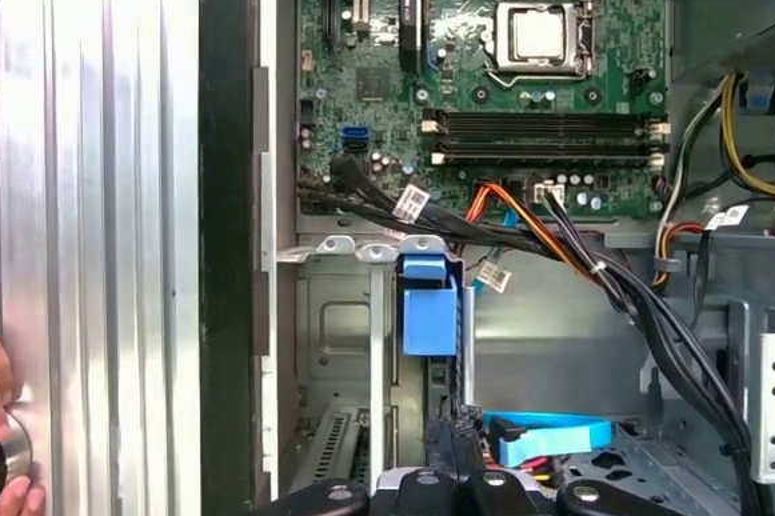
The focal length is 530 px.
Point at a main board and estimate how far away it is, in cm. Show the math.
Position in the image: (482, 43)
Edges: (299, 64), (664, 64)
Size in the image = 664 − 299 = 365 px
Actual size ≈ 24.4 cm
Distance from the camera = focal length × actual size ÷ size in the image = 530 × 24.4 ÷ 365 = 35.4 cm
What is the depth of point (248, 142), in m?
0.190
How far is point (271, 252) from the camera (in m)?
0.197
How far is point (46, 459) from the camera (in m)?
0.363
